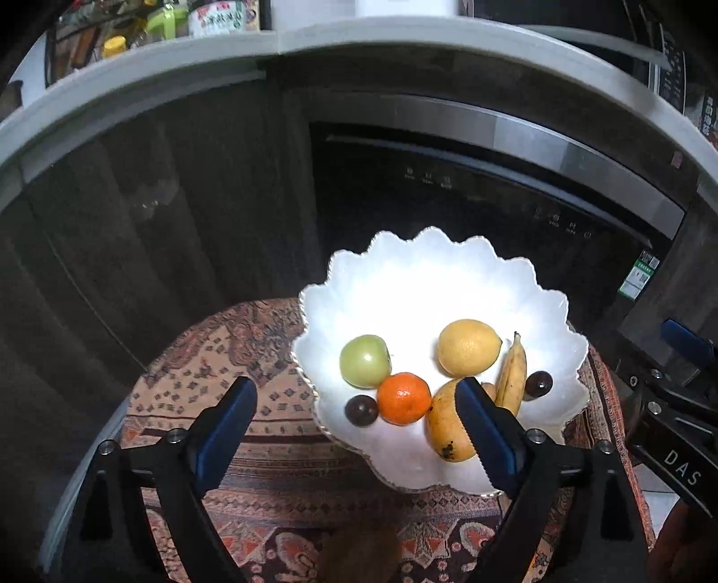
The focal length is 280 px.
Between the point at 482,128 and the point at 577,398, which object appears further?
the point at 482,128

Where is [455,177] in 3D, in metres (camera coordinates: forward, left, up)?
(0.332, -0.138, 0.175)

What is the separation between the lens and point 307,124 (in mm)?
373

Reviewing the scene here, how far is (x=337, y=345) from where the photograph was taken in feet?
0.83

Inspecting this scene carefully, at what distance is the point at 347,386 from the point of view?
0.773 feet

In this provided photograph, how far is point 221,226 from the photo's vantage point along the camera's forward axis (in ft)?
1.20

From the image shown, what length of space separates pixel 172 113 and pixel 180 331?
1.007ft

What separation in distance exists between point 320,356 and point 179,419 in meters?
0.17

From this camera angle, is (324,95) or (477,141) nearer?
(477,141)

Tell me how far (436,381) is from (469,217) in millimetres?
245

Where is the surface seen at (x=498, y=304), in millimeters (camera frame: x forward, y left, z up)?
(291, -167, 0)

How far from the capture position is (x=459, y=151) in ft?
1.00

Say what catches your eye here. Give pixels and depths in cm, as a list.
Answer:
- white scalloped bowl (449, 278): 31.2 cm
- patterned cloth (216, 359): 28.3 cm

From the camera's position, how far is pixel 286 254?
53.6 centimetres

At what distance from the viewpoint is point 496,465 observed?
69mm

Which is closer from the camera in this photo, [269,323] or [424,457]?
[424,457]

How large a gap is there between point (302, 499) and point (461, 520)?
13.8 centimetres

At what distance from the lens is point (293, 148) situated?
0.41 m
